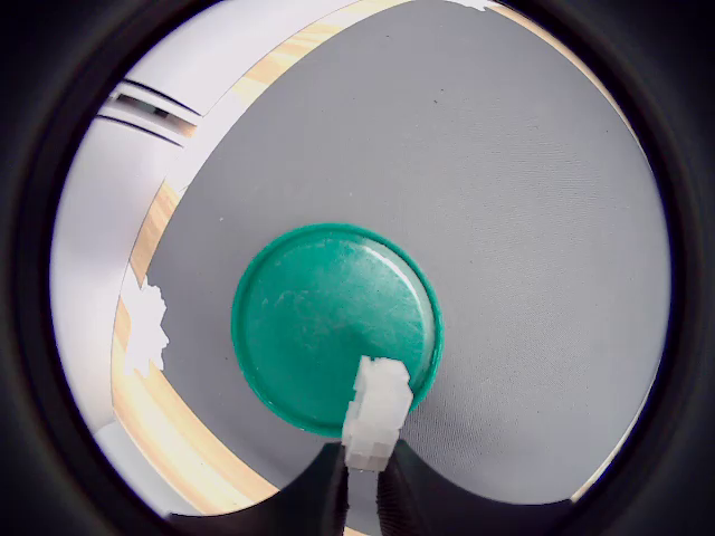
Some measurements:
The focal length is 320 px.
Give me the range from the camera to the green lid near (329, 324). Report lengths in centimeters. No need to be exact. 12 centimeters.
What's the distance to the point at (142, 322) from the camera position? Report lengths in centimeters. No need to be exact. 15 centimeters.
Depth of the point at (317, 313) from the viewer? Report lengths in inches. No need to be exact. 5 inches.
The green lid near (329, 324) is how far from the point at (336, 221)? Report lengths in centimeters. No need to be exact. 4 centimeters.
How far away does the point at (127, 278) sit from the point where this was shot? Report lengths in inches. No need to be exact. 6 inches.
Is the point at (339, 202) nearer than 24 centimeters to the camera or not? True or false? True.
